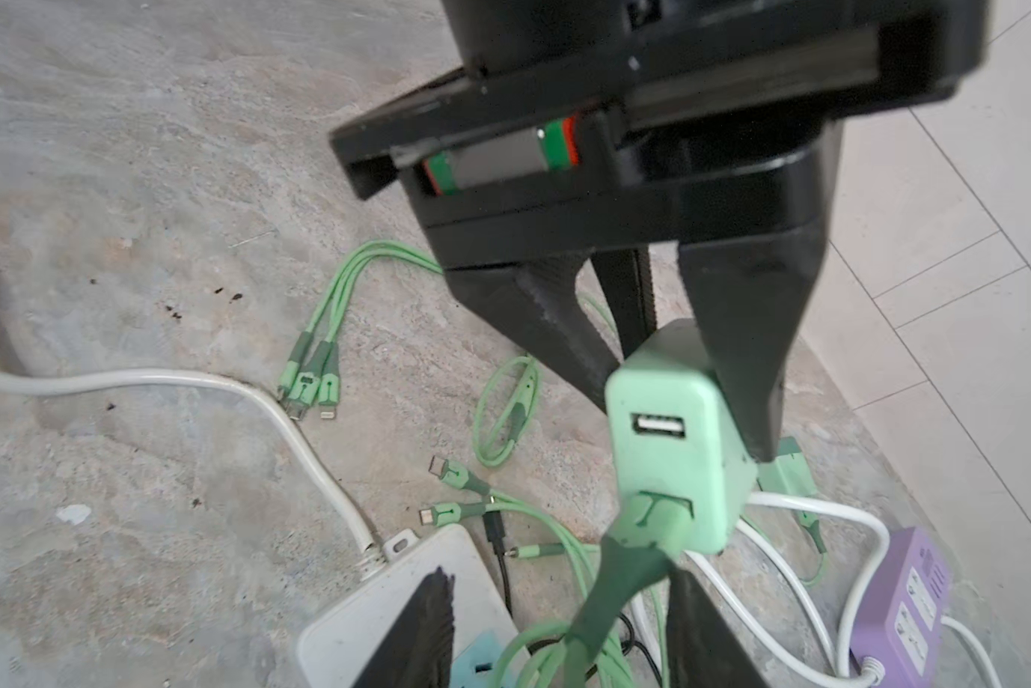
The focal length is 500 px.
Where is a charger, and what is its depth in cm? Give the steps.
Position in the image: (681, 455)
Edges: (632, 354), (718, 552)
Size in pixels = √((718 − 632)² + (552 − 354)²) = 216 px
Real size ≈ 4.6 cm
Depth = focal length × real size ÷ size in pixels = 500 × 4.6 ÷ 216 = 10.6 cm
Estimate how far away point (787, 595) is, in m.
0.378
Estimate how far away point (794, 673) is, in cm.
34.8
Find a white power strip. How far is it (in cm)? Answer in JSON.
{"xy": [337, 645], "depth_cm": 18.9}
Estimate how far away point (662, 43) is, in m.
0.062
